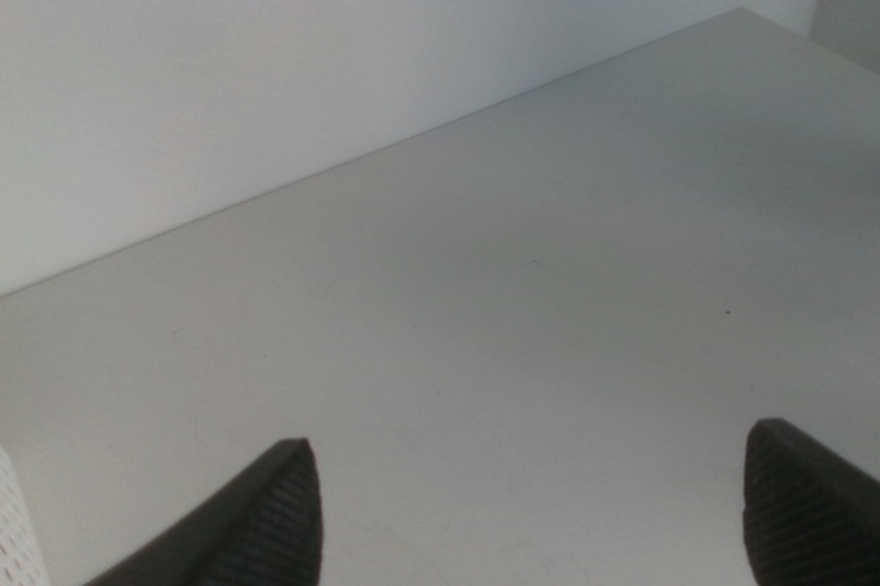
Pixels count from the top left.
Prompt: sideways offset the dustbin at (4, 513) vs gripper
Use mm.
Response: left 303

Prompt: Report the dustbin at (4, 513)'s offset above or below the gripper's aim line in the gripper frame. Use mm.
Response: down 202

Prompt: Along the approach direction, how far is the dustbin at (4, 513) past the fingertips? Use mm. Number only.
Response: 256

